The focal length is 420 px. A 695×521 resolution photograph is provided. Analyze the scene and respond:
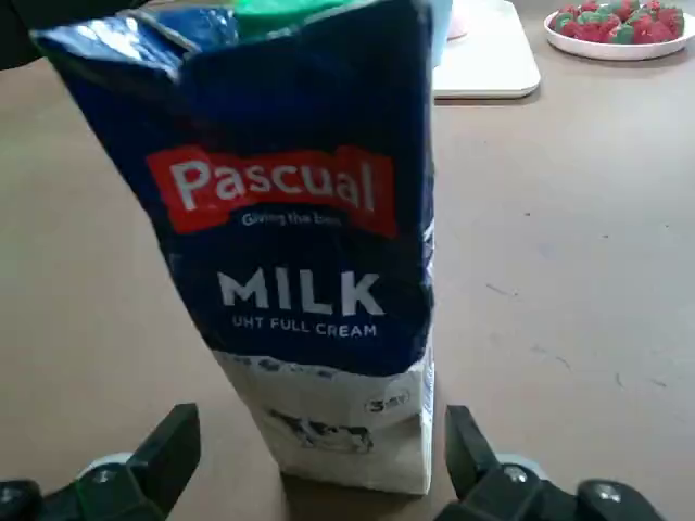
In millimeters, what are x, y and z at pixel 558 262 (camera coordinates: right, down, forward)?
(146, 0, 291)

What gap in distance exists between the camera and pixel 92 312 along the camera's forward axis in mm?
296

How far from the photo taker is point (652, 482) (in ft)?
0.623

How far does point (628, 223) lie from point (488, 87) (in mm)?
242

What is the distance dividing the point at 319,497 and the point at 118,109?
7.35 inches

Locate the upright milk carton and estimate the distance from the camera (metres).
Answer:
(316,249), 0.097 metres

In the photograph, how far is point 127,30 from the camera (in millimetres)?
81

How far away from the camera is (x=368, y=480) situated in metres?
0.185

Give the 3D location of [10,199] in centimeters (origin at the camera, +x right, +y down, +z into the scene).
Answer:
(-33.6, -6.3, 41.4)

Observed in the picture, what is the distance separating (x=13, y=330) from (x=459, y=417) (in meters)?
0.312

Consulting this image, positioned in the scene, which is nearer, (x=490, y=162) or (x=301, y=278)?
(x=301, y=278)

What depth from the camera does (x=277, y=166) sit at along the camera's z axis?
83 millimetres

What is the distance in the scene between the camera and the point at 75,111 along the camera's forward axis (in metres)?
0.562

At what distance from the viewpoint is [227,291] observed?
111mm

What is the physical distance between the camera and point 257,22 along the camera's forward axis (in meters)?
0.096

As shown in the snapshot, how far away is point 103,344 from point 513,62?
534 millimetres

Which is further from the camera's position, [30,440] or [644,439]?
[30,440]

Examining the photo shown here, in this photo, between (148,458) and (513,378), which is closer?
(148,458)
